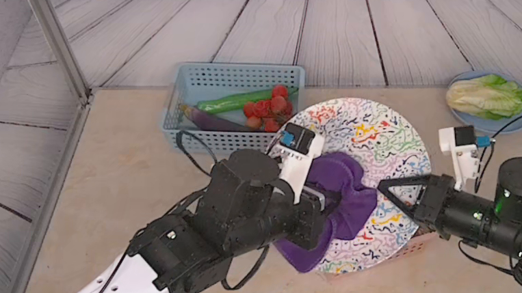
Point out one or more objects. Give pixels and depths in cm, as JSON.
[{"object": "green lettuce head", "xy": [495, 97], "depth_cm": 113.1}, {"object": "green cucumber", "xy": [277, 93], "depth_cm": 116.9}, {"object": "purple eggplant", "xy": [204, 118], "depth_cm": 116.1}]
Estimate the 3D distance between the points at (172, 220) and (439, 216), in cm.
31.4
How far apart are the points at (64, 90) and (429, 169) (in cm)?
92.5
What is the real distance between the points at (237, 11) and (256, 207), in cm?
66.4
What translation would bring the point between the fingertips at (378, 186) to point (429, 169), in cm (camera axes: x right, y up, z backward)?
6.6, 2.4, 1.6
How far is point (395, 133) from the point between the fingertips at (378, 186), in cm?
8.1
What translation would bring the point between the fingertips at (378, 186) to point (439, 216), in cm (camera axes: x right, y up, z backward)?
6.1, -2.7, 8.2
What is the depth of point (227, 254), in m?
0.538
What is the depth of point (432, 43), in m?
1.173
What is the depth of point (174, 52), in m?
1.194
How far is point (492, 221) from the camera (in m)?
0.605
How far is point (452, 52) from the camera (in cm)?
119.3
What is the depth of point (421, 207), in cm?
62.5
